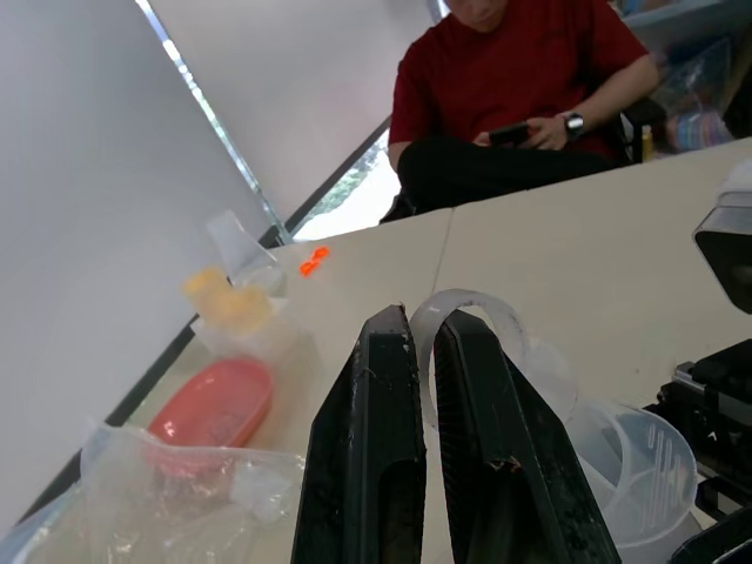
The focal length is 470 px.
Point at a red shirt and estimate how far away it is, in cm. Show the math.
Pixel: (549, 61)
Edge pixels: (395, 97), (627, 28)
Apparent span = √((627 − 395)² + (97 − 28)²) = 242 px
Real span ≈ 50.9 cm
Depth = focal length × real span ÷ apparent span = 470 × 50.9 ÷ 242 = 98.9 cm
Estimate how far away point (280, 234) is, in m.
1.068
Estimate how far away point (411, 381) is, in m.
0.070
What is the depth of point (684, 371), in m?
0.148
